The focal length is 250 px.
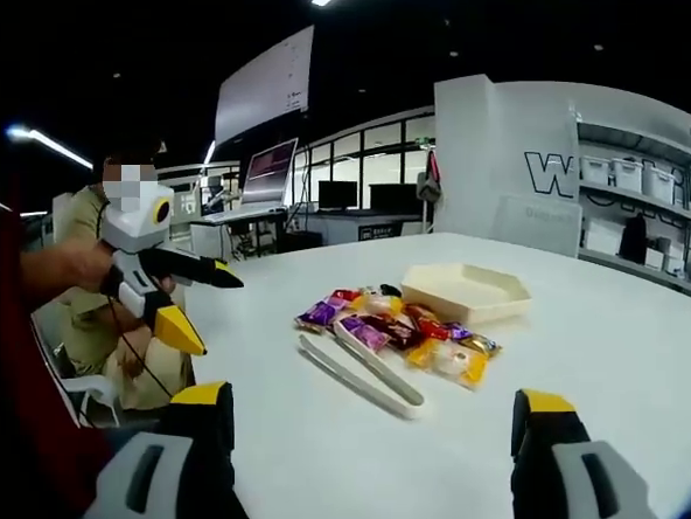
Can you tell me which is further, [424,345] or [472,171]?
[472,171]

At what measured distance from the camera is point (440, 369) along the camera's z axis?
0.195 m

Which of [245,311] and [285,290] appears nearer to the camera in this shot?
[245,311]

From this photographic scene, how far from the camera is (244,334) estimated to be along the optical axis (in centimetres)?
27.4

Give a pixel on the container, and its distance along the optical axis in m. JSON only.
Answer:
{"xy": [463, 291], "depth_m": 0.384}

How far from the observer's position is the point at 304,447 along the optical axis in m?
0.127

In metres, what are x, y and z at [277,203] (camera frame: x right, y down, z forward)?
(-0.224, -0.182, 0.775)

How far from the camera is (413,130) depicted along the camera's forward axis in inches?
135.67

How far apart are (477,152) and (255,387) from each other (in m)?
2.846

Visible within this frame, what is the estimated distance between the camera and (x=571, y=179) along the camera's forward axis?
1586mm

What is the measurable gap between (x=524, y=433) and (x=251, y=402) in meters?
0.189

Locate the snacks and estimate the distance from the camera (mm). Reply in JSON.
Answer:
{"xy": [391, 332], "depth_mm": 248}

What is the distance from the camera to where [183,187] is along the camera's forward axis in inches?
173.14

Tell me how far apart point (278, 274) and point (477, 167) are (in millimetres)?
2562

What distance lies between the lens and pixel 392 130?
12.231 feet

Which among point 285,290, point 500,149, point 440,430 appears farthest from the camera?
point 500,149

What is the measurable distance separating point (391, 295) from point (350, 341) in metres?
0.146

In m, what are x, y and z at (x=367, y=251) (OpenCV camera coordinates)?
(0.064, -0.022, 0.730)

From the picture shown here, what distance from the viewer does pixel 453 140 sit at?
2.412 metres
